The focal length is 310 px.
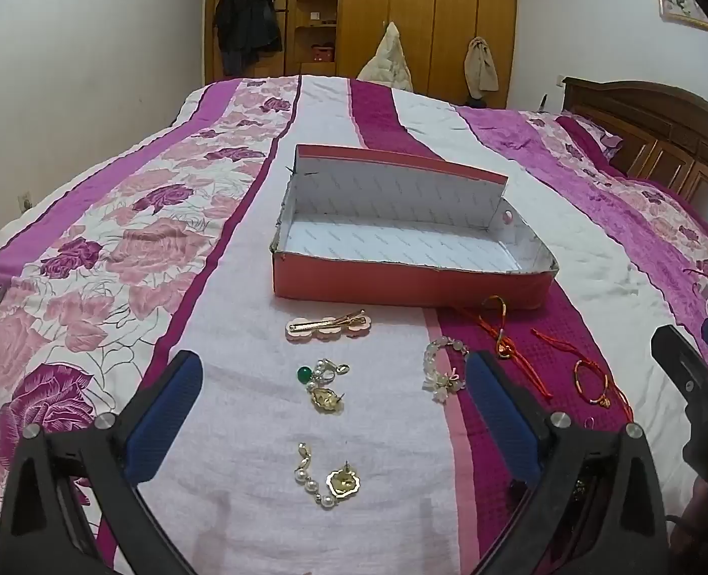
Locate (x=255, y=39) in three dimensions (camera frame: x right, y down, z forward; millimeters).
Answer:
(-867, -2287, 2065)

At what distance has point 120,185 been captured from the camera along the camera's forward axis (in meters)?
0.401

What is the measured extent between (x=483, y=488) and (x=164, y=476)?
0.615ft

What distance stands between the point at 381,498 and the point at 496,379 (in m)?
0.110

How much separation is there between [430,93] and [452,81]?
23.7 centimetres

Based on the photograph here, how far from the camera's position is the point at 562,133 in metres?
1.140

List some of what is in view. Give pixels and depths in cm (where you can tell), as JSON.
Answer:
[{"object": "pearl earring", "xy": [333, 479], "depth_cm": 14.9}, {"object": "green-bead earring", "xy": [323, 386], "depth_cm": 19.7}, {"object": "gold hair clip", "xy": [329, 326], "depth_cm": 23.1}, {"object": "bead bracelet", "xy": [445, 367]}, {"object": "open red box", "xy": [406, 285], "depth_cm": 24.7}]

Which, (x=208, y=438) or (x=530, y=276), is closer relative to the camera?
(x=208, y=438)

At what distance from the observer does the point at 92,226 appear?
0.302m

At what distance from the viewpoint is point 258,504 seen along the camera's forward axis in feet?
0.432

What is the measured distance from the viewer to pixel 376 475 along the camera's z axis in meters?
0.153

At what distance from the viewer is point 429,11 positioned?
1722 mm

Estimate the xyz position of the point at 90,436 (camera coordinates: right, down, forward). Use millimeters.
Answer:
(-63, 38, 48)

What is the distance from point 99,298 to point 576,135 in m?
1.833

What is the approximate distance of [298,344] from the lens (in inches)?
8.70

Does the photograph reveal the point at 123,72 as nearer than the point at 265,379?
No

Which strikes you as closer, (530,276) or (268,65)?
(530,276)

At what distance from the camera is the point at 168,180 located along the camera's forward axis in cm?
40.9
